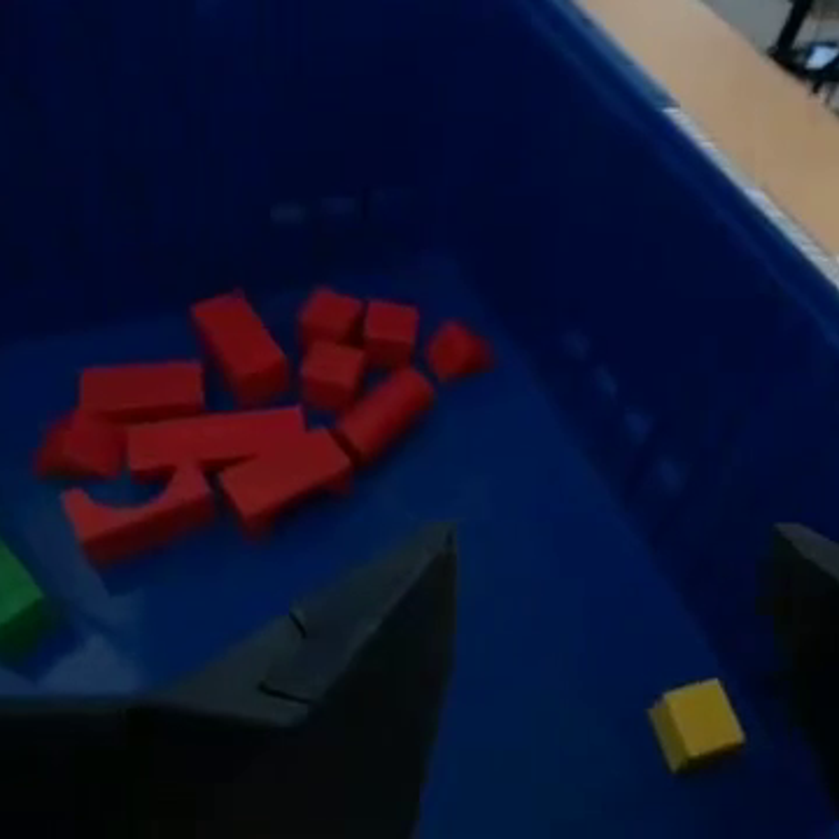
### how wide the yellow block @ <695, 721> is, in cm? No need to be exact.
approx. 4 cm

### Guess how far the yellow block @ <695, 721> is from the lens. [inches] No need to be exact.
approx. 14 in

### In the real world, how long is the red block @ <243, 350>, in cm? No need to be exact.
approx. 7 cm

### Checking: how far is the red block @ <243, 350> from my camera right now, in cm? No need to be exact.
approx. 42 cm

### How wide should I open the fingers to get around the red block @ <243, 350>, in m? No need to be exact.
approx. 0.03 m

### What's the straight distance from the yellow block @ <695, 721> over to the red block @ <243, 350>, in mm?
approx. 307 mm

